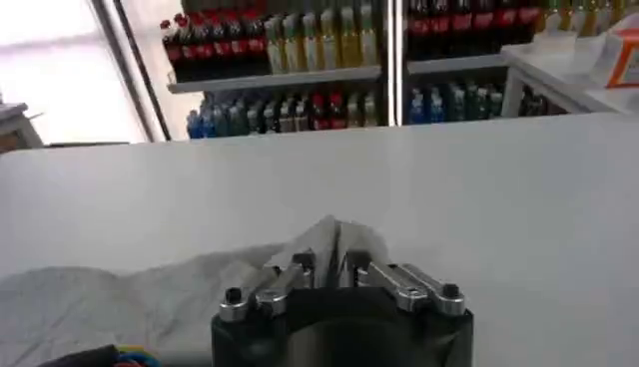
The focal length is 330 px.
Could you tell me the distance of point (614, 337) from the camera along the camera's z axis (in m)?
0.23

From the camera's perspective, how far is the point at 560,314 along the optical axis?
25.4 centimetres

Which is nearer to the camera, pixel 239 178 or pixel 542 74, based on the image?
pixel 239 178

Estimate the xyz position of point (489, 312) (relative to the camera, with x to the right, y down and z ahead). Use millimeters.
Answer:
(133, 98, 262)

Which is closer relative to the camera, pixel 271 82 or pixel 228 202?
pixel 228 202

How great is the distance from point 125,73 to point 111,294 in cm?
216.5

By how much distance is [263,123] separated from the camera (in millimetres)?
1445

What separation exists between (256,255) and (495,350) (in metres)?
0.23

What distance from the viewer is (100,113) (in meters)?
2.26

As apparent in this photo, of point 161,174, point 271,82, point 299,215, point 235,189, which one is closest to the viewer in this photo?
point 299,215

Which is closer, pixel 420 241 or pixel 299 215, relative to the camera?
pixel 420 241

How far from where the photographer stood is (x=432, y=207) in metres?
0.38

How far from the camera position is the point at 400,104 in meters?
1.21

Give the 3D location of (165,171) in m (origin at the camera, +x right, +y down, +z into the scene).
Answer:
(-0.260, -0.031, 0.541)

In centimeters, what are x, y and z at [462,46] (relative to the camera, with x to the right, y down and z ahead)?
(51.1, -52.5, 120.3)

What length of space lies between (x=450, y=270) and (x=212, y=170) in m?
0.38

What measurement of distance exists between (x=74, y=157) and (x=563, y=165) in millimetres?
830

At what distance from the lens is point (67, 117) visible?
2.31 meters

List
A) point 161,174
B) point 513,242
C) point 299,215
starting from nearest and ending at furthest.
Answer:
1. point 513,242
2. point 299,215
3. point 161,174

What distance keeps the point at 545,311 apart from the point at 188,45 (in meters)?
1.43

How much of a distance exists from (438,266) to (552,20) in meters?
1.22

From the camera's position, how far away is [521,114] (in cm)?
125.2

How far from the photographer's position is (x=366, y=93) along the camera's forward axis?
142.5cm
